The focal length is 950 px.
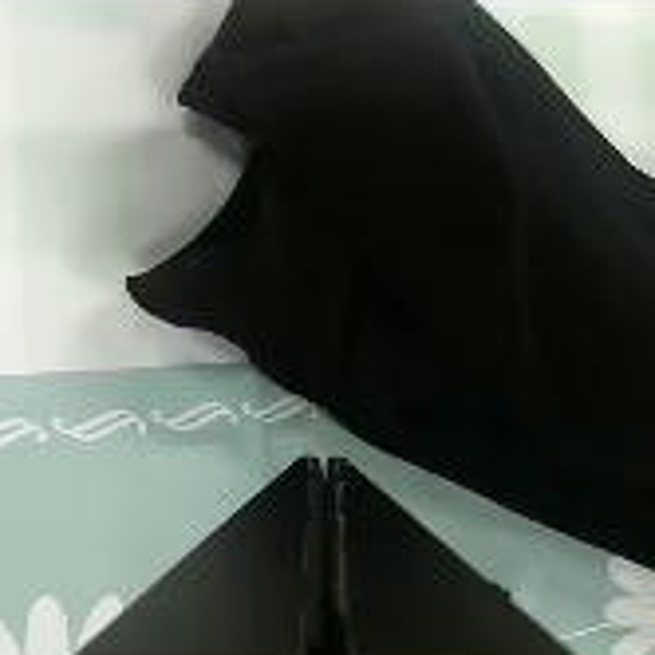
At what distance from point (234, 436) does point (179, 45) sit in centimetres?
14.4

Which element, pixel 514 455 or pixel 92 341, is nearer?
pixel 92 341

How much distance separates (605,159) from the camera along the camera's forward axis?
432 mm

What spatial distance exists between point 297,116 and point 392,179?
0.04m

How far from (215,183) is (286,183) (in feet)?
0.09

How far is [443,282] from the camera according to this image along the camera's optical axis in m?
0.38

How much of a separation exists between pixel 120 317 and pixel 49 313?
2.4 centimetres

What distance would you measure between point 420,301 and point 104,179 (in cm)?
13.0

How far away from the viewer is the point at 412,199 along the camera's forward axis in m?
0.37

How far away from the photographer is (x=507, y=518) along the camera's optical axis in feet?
1.32

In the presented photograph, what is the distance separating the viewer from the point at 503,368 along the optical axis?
0.39 meters

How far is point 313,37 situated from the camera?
0.36m

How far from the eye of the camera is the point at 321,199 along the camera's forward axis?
1.191ft

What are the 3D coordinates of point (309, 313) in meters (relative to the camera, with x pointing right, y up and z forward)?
(-0.007, 0.005, 0.359)

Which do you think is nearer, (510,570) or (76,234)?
(76,234)

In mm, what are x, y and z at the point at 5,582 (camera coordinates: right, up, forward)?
(-101, -80, 297)

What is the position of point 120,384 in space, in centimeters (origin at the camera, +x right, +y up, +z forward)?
(-7.1, -2.0, 32.4)

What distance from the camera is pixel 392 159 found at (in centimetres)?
36.7

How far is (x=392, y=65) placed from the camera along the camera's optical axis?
36.9 cm

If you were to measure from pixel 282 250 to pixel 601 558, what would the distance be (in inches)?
8.17

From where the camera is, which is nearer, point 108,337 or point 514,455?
point 108,337
